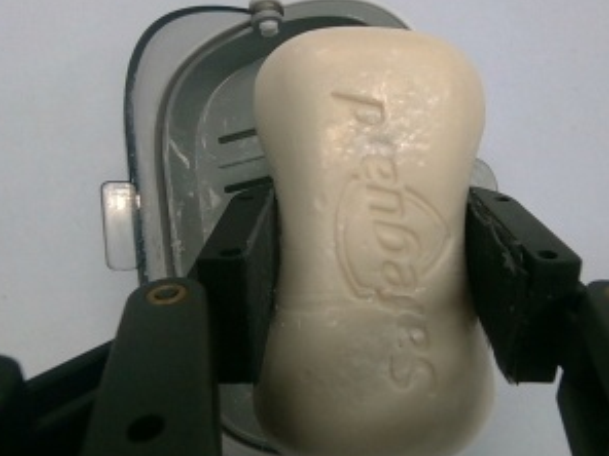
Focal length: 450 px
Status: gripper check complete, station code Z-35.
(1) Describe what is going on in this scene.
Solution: A black gripper has its two jaws on either side of a pale cream bar of soap with raised lettering. Beneath the soap is a grey dish with slots and a clear edge, resting on a plain pale surface.
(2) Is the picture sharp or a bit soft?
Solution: A bit soft and grainy.
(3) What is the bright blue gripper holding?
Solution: The gripper is black, not blue; it's holding a bar of soap.
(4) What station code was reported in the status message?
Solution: Z-35
(5) What's the distance to the open grey soap dish @ <175, 161> from the camera position? Report lengths in centimetres. Roughly is fine. Format: JSON
Solution: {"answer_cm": 13}
